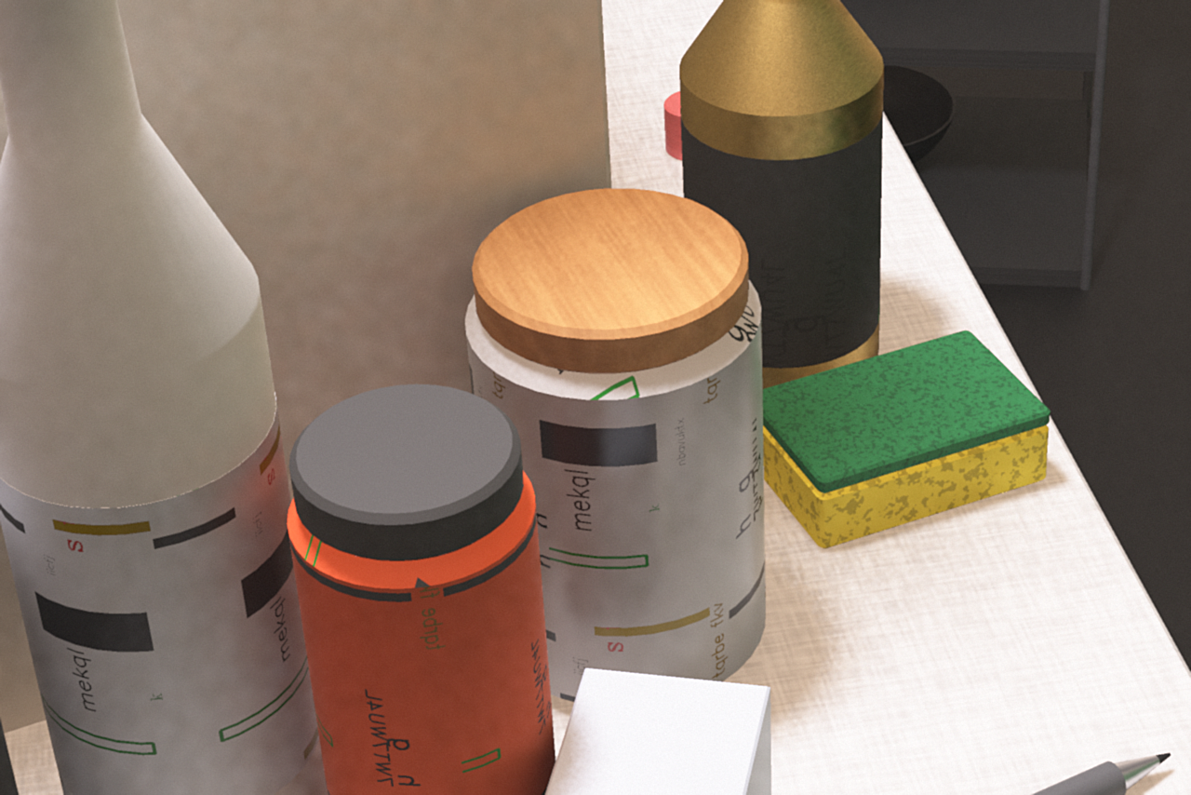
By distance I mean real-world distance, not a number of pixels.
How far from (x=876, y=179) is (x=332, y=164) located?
22.8 centimetres

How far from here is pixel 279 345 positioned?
780mm

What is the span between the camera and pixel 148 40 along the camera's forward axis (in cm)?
71.0

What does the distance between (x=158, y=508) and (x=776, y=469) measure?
0.921ft

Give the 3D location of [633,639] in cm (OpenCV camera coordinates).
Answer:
(1.1, 7.2, 78.2)

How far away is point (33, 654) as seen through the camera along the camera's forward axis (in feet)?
2.32

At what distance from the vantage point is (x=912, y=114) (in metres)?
2.56

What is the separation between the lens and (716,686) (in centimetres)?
72.0

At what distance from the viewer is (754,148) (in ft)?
2.87

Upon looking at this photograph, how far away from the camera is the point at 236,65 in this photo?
0.72 meters

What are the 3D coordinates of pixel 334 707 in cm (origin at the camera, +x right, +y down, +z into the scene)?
(-6.8, 8.1, 68.5)

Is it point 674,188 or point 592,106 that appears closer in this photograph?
point 592,106

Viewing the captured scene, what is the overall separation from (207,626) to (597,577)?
133mm

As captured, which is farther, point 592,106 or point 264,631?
point 592,106

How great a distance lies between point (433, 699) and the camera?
2.198 feet

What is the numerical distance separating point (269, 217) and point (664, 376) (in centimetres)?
12.4

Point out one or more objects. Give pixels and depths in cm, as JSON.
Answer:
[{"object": "sponge", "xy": [901, 437], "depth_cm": 86.3}]

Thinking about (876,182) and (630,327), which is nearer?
(630,327)
